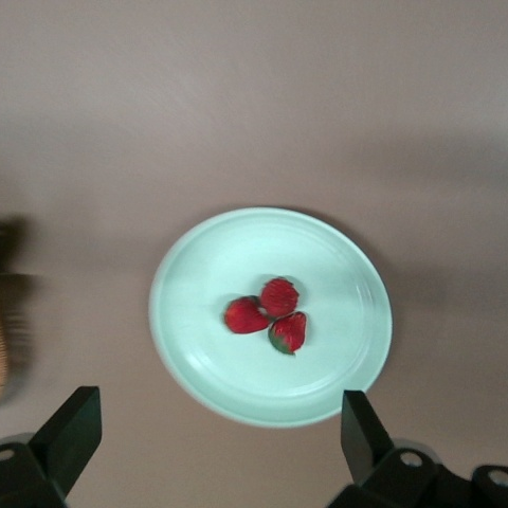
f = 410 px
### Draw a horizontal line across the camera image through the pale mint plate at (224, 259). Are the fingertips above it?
No.

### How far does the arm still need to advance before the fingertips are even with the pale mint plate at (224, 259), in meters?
Estimated 0.189 m.

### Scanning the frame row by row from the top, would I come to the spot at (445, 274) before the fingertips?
Yes.

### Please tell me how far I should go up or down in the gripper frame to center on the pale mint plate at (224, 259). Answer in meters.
Go 0.045 m up.

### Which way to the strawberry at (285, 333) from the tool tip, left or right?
Right, I think.

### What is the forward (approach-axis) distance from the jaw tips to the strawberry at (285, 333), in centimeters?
About 17.2 cm along the axis.

